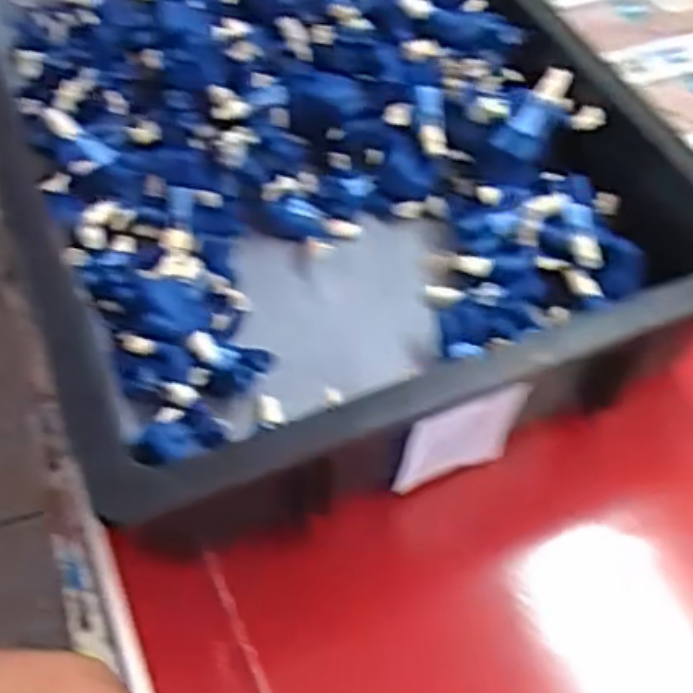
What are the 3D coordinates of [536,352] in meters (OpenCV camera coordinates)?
(0.077, 0.003, 0.378)

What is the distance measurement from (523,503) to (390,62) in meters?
0.258

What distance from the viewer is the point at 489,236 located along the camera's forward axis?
19.41 inches

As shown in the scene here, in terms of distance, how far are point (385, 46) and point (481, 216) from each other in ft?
0.393

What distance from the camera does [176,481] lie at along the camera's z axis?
337 millimetres

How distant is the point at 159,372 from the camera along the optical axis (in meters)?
0.445

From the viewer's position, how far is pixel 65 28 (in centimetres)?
57.4

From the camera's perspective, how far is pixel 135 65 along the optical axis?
1.729 feet

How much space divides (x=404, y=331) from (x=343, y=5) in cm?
20.4

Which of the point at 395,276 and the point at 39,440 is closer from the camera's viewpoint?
the point at 39,440

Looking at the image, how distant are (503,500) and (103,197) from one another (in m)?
0.268

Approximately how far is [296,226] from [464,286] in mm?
104

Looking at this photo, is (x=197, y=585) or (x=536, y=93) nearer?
(x=197, y=585)

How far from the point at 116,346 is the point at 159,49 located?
0.596 feet

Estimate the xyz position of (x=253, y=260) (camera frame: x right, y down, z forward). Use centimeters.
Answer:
(-5.3, -4.9, 53.3)

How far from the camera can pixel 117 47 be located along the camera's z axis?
21.36 inches

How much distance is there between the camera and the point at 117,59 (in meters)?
0.539

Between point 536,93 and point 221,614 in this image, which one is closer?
point 221,614

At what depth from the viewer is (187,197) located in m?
0.498

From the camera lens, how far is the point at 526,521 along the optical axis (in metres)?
0.488

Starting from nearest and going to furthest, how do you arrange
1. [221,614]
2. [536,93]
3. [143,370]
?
[221,614] < [143,370] < [536,93]

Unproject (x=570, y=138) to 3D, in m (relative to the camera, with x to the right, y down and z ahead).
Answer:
(0.119, -0.111, 0.488)

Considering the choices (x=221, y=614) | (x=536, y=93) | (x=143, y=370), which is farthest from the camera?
(x=536, y=93)
